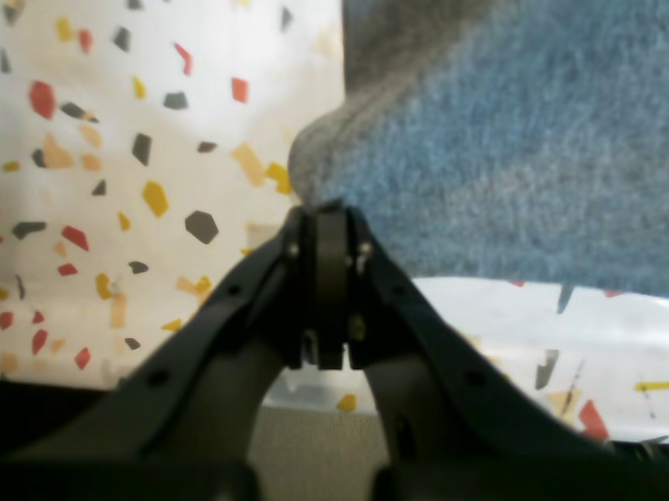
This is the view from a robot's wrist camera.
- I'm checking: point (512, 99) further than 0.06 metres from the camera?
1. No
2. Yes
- 2
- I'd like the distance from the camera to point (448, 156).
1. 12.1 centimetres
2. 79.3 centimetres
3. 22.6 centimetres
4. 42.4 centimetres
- 1
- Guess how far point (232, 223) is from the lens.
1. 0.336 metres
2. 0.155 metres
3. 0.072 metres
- 2
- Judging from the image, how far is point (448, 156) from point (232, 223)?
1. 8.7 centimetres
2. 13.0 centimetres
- 1
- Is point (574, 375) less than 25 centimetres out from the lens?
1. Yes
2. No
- 1
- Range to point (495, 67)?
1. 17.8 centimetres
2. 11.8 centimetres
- 2
